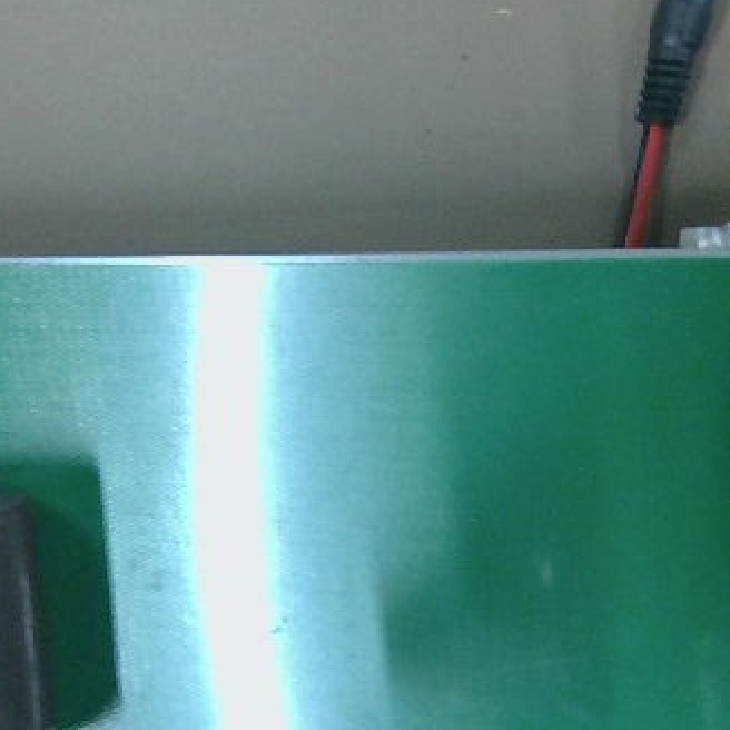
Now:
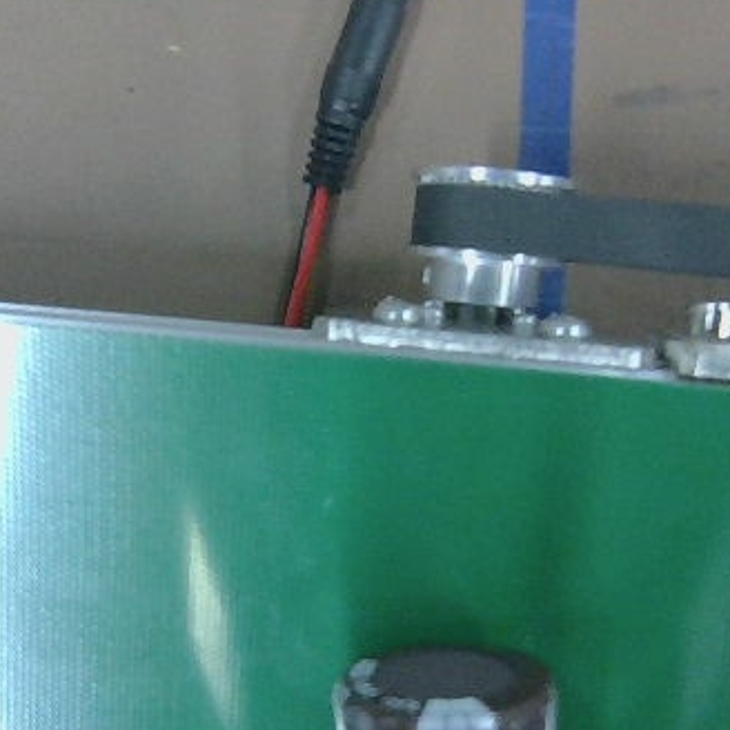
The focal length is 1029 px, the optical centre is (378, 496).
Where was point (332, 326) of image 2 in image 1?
[701, 234]
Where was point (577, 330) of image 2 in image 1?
out of view
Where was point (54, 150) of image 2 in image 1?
[397, 122]
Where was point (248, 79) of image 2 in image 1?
[576, 29]
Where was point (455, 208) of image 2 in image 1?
out of view
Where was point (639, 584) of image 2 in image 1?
out of view
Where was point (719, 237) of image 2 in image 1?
out of view
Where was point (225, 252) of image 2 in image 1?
[560, 199]
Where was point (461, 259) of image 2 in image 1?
out of view
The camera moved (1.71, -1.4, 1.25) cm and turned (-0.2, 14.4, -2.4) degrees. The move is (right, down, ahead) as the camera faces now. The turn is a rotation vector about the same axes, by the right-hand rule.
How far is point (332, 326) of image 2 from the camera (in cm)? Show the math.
Match in image 1: (701, 234)
Lens distortion: small
Corrected for the turn = (701, 234) rotated by (0.2, -14.4, 2.4) degrees = (443, 250)
Shift in x = 443 - 332 = 111 px
Pixels from centre = 443 - 378 = 65 px
Depth = (focal length * move right - pixels from centre * move ahead) / shift = (1029 * 1.71 - 65 * 1.25) / 111 = (1759.59 - 81.25) / 111 = 1678.34 / 111 = 15.1 cm
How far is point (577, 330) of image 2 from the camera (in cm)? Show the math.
Match in image 1: out of view, so can't triangulate
Depth by eye: about 15.5 cm
